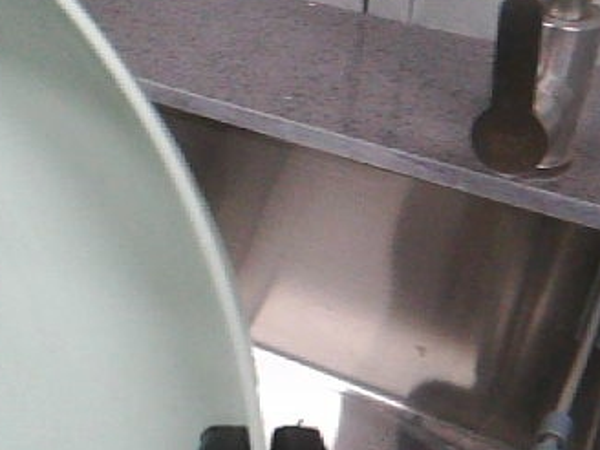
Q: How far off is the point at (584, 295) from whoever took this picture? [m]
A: 0.528 m
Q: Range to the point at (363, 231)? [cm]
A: 57.9 cm
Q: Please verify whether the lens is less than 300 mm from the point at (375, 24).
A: No
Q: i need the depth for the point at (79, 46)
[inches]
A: 4.9 in
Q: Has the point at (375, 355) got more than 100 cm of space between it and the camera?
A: No
